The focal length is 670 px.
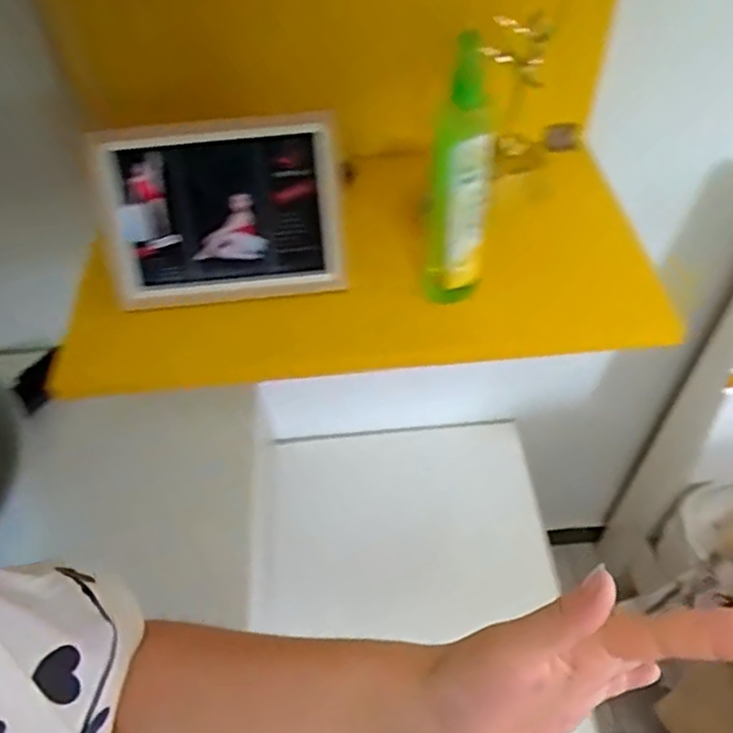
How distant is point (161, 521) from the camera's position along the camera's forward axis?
79.3cm

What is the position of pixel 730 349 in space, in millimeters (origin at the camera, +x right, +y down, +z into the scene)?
(475, -22, 868)

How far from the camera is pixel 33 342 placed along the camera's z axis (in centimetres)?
79.7

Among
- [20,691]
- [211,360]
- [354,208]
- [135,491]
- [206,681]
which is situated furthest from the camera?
[135,491]

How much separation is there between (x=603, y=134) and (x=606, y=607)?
1.870 ft

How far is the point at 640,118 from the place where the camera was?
27.36 inches

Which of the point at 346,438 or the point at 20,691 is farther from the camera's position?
the point at 346,438

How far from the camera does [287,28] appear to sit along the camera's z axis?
482 mm

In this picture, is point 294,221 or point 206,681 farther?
point 294,221

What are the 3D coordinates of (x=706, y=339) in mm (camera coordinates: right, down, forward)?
(471, -37, 923)

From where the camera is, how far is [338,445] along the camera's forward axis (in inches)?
42.41

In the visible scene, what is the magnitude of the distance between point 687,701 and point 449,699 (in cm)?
81.3

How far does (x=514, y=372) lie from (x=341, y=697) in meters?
0.733

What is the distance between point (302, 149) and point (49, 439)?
0.441 m

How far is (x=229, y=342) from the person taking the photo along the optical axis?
0.518m

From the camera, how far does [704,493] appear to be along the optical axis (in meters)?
1.048

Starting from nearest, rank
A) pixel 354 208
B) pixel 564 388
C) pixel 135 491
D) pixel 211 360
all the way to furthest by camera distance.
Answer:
pixel 211 360 → pixel 354 208 → pixel 135 491 → pixel 564 388

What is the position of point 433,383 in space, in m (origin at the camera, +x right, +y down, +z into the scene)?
(0.100, 0.025, 0.990)

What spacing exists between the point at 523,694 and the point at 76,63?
1.608ft

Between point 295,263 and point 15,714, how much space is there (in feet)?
1.202

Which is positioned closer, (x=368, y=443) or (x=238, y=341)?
(x=238, y=341)

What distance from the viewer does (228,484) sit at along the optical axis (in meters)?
0.787

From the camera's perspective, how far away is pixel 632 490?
1241 millimetres
